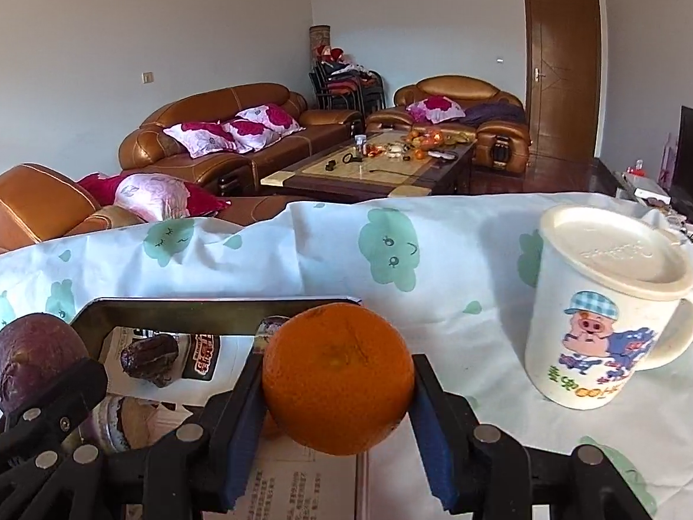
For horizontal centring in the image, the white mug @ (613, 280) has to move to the left.
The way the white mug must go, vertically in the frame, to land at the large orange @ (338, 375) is down.
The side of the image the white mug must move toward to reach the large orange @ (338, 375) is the left.
